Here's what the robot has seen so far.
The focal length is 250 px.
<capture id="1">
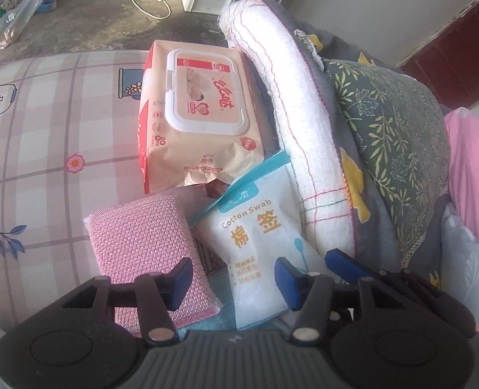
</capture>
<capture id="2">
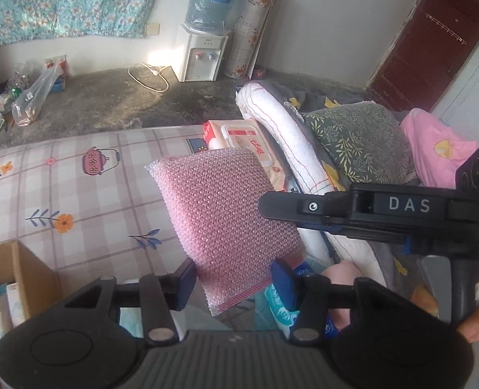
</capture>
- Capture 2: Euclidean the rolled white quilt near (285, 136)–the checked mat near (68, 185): 412 mm
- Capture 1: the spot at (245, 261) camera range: 188 mm
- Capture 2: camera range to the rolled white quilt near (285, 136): 458 mm
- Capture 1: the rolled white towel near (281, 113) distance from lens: 227 mm
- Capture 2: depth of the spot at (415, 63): 1816 mm
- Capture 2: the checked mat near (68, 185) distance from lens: 357 mm
